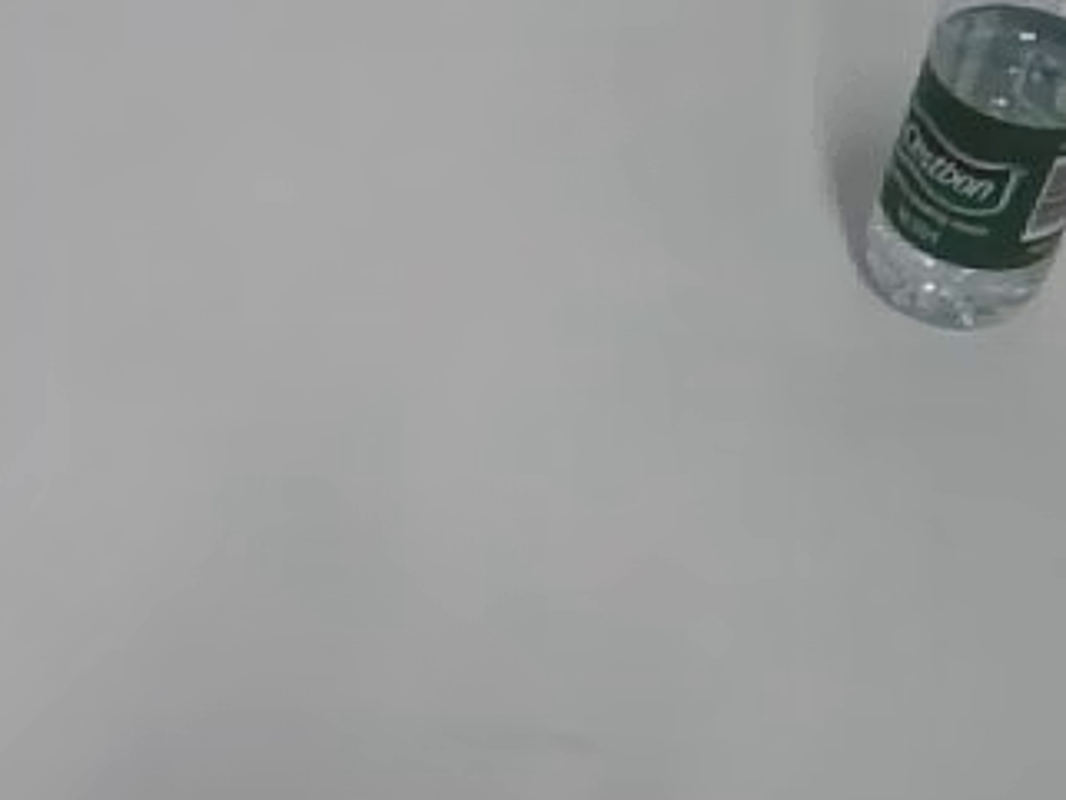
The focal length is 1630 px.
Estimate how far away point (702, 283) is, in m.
0.507
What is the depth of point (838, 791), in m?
0.389
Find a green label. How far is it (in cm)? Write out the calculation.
Location: (984, 187)
Endpoints: (966, 264), (1006, 120)
Apparent size = √((1006 - 966)² + (264 - 120)²) = 149 px
Physical size ≈ 4.4 cm
Distance = focal length × physical size / apparent size = 1630 × 4.4 / 149 = 48.1 cm
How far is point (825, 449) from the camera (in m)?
0.464
